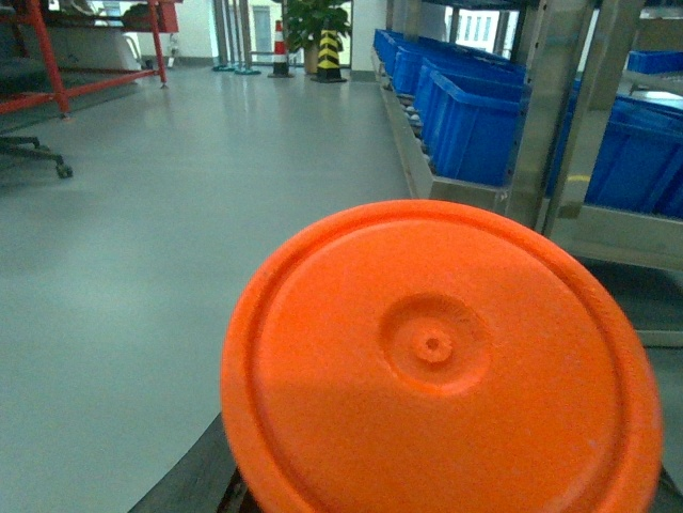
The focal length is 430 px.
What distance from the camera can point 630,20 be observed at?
0.572 m

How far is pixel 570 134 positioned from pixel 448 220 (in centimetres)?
72.1

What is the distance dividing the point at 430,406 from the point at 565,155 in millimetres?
733

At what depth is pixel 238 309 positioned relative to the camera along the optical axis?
0.070 meters

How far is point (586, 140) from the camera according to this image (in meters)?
0.657

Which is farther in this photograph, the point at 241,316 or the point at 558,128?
the point at 558,128

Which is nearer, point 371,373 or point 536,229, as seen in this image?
point 371,373

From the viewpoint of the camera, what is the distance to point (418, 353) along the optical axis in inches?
2.79

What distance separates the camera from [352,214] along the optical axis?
7.2 cm

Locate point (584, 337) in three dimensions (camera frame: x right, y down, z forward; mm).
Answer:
(37, 11, 67)

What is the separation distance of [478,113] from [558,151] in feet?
0.587

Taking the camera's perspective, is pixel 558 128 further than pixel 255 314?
Yes

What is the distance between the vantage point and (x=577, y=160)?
0.672 metres

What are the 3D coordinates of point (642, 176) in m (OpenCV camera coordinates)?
(0.574, -0.174, 0.835)

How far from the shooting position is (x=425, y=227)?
7.1cm

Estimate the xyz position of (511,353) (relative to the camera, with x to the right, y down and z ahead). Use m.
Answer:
(0.026, 0.014, 0.069)

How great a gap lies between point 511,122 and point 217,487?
83.7 centimetres

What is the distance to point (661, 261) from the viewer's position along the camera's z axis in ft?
2.904

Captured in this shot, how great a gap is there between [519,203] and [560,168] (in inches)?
3.58

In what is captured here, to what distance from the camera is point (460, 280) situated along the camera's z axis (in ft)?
0.232

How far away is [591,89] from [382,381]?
2.324 feet
